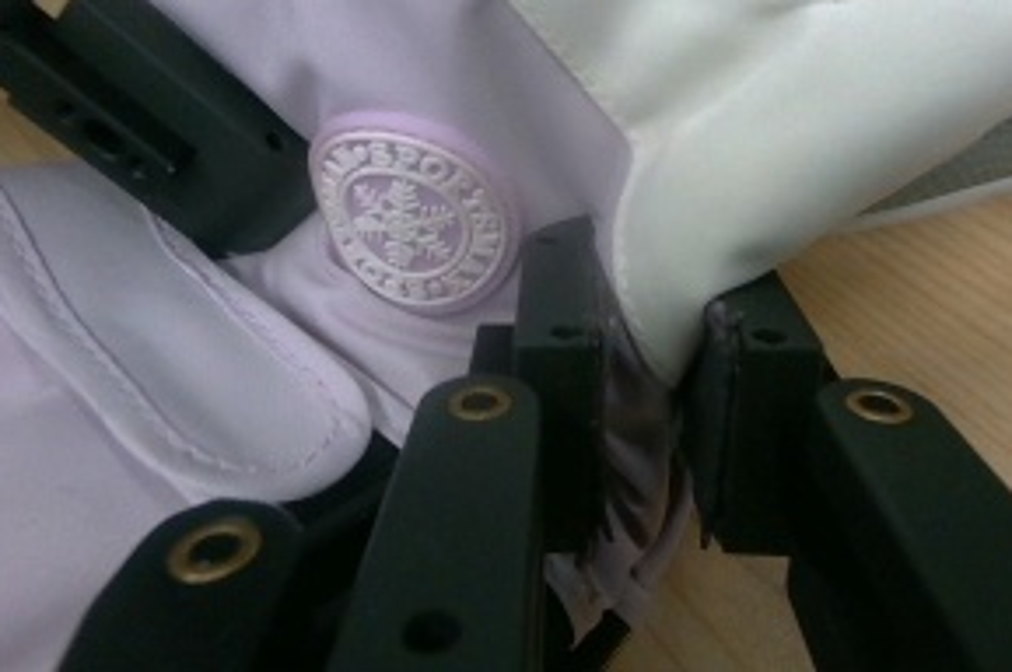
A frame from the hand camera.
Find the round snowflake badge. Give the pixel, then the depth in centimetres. (411, 215), 8.8 cm
